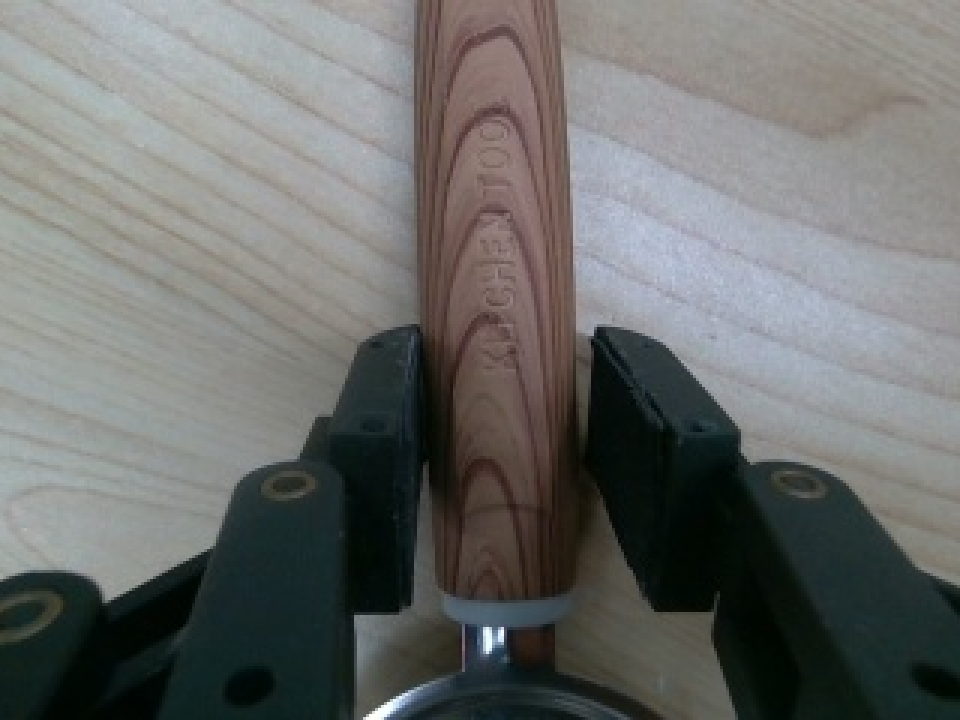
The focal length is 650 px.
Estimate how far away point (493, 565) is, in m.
0.085
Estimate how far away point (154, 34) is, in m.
0.108
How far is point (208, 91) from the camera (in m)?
0.109
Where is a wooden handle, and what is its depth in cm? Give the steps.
Pixel: (496, 217)
Edges: (424, 302), (571, 296)
Size in the image = √((571 - 424)² + (302 - 296)²) = 147 px
Actual size ≈ 2.0 cm
Depth = focal length × actual size / size in the image = 650 × 2.0 / 147 = 8.8 cm
